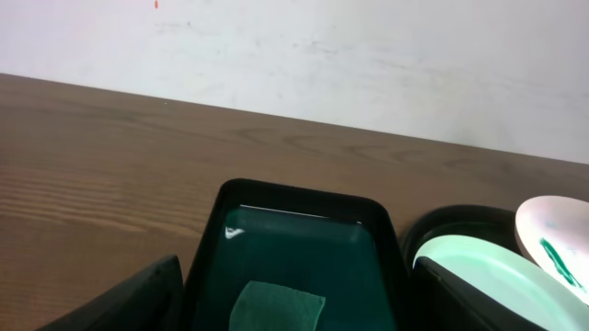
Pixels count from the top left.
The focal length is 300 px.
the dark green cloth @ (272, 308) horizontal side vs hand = left
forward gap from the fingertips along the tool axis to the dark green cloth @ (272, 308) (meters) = 0.084
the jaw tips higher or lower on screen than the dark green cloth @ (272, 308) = higher
